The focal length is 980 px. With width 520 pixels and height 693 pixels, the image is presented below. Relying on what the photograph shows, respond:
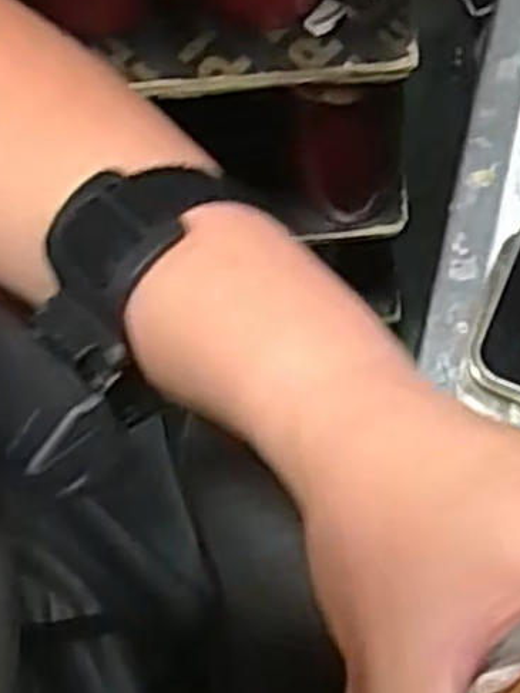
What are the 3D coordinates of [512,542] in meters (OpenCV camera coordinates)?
(0.051, 0.040, 0.190)

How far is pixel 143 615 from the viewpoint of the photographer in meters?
0.414

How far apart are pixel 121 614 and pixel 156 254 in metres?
0.197

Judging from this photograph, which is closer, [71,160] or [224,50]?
[71,160]

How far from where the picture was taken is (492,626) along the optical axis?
18.8cm

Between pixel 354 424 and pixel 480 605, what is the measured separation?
0.169 ft

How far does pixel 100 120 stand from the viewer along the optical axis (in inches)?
11.88

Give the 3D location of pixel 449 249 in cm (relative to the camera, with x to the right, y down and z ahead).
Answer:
(7.5, -3.8, 38.1)

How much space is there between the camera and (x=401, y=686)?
7.10 inches

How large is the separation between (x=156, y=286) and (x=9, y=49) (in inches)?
3.97

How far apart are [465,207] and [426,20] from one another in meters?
0.794

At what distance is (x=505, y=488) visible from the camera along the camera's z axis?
0.196 metres

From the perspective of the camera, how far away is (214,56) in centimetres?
58.0

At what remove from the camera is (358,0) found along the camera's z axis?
58.0 cm

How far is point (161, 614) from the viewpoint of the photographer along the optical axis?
41.8cm

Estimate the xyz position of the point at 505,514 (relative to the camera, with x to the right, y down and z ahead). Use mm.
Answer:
(50, 34, 193)

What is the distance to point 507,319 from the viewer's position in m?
0.361

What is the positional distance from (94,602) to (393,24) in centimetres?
36.8

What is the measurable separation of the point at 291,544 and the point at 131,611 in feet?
0.338
